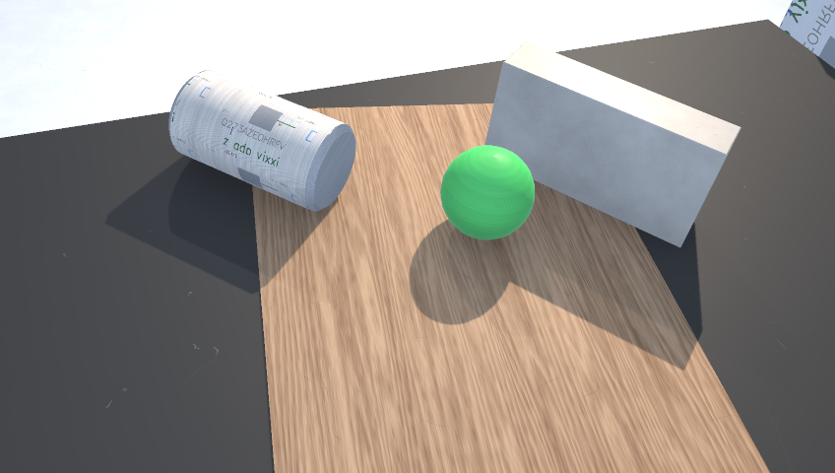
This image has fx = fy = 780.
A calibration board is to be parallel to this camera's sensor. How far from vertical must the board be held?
45°
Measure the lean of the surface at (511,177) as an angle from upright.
56°
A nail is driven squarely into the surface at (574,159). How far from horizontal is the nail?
0°
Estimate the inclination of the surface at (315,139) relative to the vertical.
69°
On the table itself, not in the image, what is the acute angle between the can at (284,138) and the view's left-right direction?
26°
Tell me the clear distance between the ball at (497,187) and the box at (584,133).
0.040 metres
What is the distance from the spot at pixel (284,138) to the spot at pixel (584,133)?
0.217 metres
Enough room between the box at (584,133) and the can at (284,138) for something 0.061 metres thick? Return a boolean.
true
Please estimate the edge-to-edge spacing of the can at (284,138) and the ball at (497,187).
0.069 metres
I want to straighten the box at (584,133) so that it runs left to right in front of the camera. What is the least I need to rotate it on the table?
31°
